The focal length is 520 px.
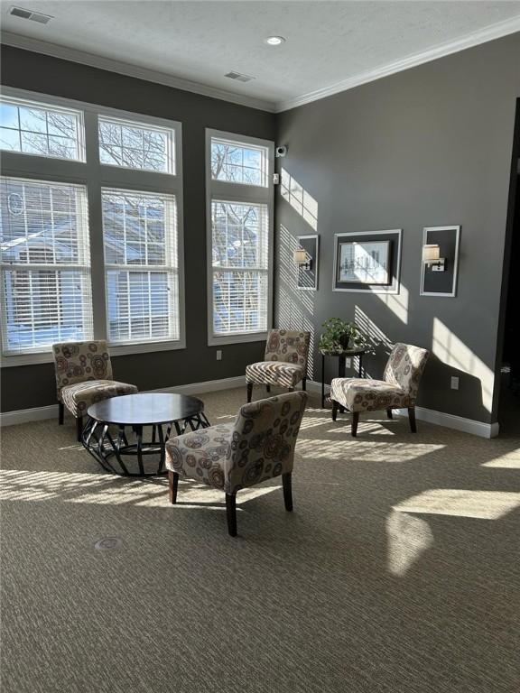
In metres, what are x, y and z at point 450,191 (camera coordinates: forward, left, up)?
(4.88, -1.79, 1.46)

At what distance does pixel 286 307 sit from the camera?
6832 mm

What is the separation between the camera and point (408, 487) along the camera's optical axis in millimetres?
3691

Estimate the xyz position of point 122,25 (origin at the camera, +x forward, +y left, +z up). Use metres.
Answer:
(4.41, 1.17, 2.73)

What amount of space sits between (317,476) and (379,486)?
46 centimetres

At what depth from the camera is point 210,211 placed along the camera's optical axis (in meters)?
6.17

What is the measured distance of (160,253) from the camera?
587 cm

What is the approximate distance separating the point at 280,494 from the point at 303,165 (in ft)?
14.0

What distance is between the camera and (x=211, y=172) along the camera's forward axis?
6.16 meters

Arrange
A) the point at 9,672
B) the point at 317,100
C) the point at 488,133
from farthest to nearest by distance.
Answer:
the point at 317,100
the point at 488,133
the point at 9,672

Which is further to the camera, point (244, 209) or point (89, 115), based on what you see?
point (244, 209)

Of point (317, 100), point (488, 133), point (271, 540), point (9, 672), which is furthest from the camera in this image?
point (317, 100)

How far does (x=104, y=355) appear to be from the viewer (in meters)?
5.17

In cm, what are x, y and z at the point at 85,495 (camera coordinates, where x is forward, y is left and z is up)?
(351, 118, -101)

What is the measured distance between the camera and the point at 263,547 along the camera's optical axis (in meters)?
2.90

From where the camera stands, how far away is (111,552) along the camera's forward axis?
2.82m

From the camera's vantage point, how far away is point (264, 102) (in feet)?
21.1

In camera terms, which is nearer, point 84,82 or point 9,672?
point 9,672

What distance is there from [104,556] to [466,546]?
6.56 feet

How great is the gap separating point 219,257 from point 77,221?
1772 mm

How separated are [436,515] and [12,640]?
7.94ft

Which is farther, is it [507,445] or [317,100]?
[317,100]

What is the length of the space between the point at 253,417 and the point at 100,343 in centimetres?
287
